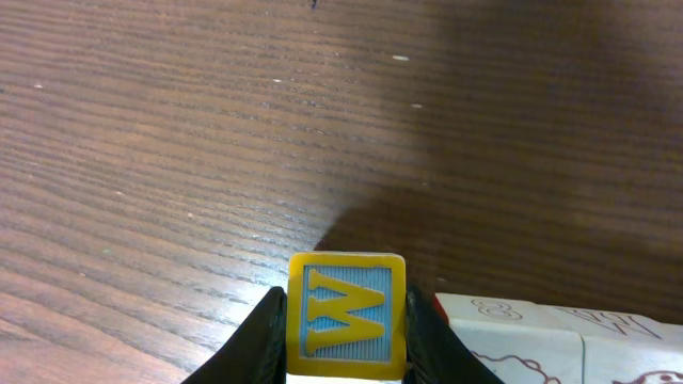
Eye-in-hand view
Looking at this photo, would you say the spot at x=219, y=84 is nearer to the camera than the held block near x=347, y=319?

No

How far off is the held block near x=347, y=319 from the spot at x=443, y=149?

64 millimetres

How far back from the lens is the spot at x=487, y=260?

112 millimetres

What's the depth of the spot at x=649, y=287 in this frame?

105 millimetres

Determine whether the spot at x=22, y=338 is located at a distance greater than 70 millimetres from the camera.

Yes

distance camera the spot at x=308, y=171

122 millimetres

